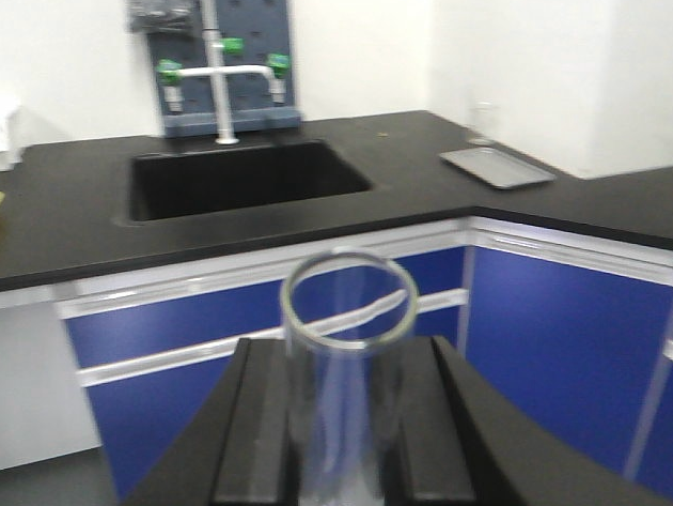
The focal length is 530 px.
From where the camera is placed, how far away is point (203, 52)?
1430mm

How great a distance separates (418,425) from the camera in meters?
0.09

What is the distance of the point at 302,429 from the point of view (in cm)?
9.3

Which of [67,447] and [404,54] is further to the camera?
[404,54]

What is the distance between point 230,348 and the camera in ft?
3.38

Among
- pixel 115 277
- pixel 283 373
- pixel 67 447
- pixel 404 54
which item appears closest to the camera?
pixel 283 373

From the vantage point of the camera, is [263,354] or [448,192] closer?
[263,354]

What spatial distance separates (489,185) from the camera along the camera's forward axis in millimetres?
1131

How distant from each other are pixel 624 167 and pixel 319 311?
4.180ft

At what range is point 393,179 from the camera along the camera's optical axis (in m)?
1.18

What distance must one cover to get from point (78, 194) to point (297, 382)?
1.15 metres

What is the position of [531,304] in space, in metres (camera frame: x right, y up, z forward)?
(0.408, -0.107, 1.113)

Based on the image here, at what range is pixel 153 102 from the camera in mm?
1473

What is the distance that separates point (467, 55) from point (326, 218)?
79.0 centimetres

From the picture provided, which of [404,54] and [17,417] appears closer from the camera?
[17,417]

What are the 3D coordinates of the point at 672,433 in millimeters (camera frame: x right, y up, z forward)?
(660, -355, 1056)

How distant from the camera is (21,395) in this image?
131.6 cm

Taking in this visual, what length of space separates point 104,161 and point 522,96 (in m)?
1.04

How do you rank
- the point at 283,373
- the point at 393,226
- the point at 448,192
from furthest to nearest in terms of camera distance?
the point at 448,192 → the point at 393,226 → the point at 283,373

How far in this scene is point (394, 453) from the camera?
0.290ft

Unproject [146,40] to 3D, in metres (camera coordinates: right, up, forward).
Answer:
(-0.495, 0.557, 1.373)

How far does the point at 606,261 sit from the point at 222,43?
1.00m

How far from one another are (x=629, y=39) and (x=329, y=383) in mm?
1200
